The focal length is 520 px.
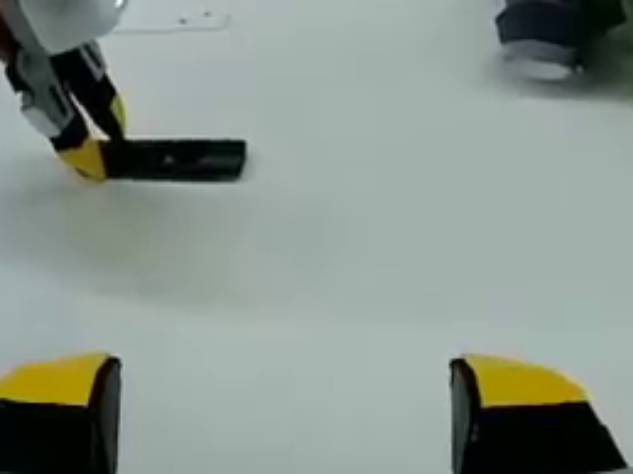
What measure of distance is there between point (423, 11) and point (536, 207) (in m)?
0.345

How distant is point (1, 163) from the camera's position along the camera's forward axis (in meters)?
0.431

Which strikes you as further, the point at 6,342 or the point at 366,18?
the point at 366,18

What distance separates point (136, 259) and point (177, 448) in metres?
0.144

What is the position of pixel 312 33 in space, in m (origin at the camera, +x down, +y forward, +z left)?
(-0.231, 0.559, 0.003)

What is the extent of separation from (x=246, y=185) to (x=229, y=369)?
0.515 ft

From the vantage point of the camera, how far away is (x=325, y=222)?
36.4 centimetres

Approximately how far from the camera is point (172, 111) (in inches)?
18.43

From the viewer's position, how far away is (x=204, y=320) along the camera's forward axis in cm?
31.3

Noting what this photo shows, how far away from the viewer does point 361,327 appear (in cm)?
30.4

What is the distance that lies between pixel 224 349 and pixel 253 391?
3.3 cm

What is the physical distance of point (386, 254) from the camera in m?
0.341

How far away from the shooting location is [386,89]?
470 millimetres

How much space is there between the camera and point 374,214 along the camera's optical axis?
365 mm

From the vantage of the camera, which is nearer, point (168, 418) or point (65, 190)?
point (168, 418)

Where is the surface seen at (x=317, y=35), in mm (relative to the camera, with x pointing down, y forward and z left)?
(-226, 555, -3)

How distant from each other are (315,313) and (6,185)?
30.5 cm

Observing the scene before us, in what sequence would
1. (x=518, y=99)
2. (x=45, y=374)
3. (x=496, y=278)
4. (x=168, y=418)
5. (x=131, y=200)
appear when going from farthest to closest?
(x=518, y=99) → (x=131, y=200) → (x=496, y=278) → (x=168, y=418) → (x=45, y=374)

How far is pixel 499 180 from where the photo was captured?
379 millimetres

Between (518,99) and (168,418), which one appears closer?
(168,418)

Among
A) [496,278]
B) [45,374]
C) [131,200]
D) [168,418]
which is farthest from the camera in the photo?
[131,200]

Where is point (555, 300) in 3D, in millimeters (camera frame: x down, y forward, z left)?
(46, 302, -149)

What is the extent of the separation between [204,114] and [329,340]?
262 millimetres
